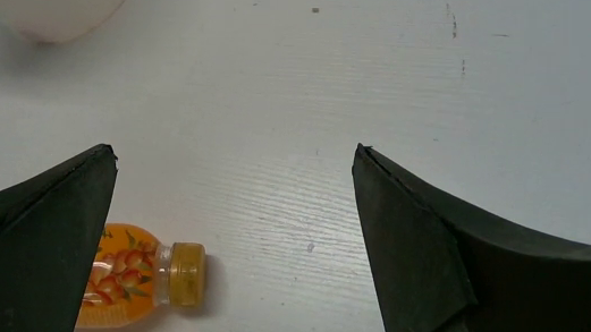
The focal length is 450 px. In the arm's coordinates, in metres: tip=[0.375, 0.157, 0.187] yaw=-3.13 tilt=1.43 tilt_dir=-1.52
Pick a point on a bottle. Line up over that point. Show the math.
Bottle: pixel (140, 273)
Spot straight below the gripper: (309, 260)
Gap right in the image ≈ -0.094 m
Gap up in the image ≈ -0.014 m
Image right, in the arm's axes = (cos(yaw), sin(yaw)) = (cos(-3.13), sin(-3.13)) = (-1.000, -0.012)
Image up, in the arm's axes = (-sin(yaw), cos(yaw)) = (0.012, -1.000)
Move = gap right · image right + gap up · image up = -0.094 · (-1.000, -0.012) + (-0.014) · (0.012, -1.000) = (0.094, 0.015) m
Goal = tip + move = (0.375, 0.157) + (0.094, 0.015) = (0.469, 0.172) m
Distance to move = √(0.094² + 0.015²) = 0.095 m
Lined up before moving (within 0.02 m)? 0.095 ≥ 0.02, so no
